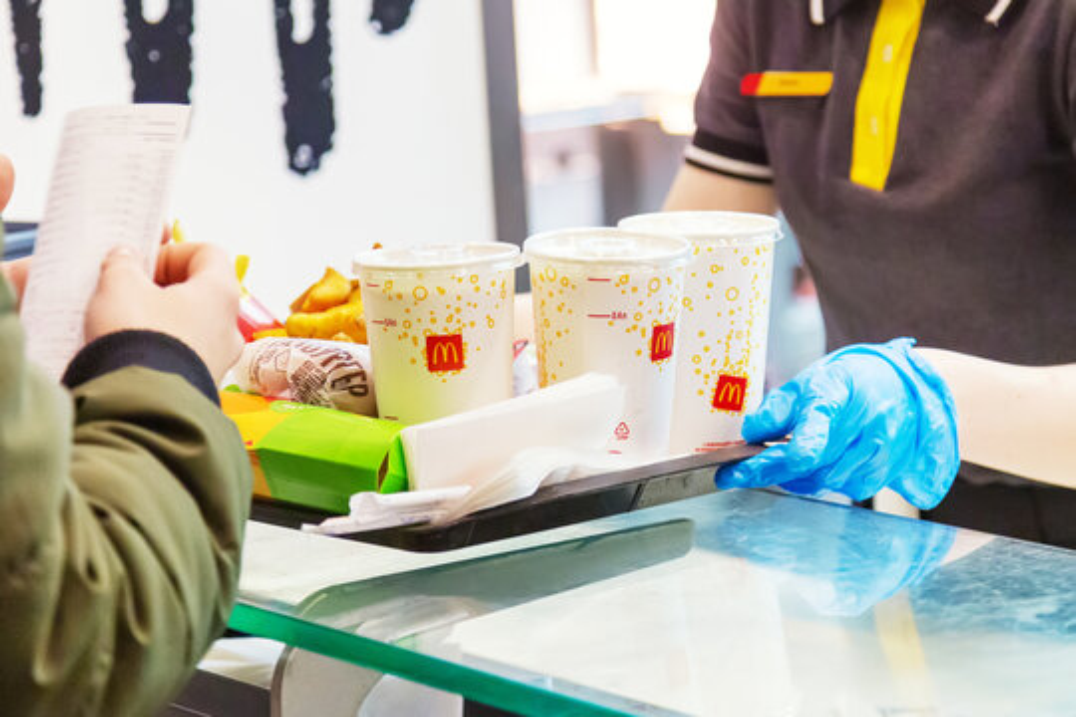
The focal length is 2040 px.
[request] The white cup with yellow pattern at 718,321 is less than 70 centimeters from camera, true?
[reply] No
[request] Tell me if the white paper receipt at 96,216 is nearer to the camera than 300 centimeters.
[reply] Yes
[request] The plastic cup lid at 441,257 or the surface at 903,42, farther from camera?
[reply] The surface at 903,42
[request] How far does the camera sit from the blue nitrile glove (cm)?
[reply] 124.6 centimeters
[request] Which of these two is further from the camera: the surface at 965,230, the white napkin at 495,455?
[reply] The surface at 965,230
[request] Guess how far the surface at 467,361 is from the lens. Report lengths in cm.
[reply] 117.7 centimeters
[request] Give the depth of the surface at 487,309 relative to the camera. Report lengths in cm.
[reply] 118.0 centimeters
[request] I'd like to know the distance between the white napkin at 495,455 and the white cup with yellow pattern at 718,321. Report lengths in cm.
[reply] 17.9 centimeters
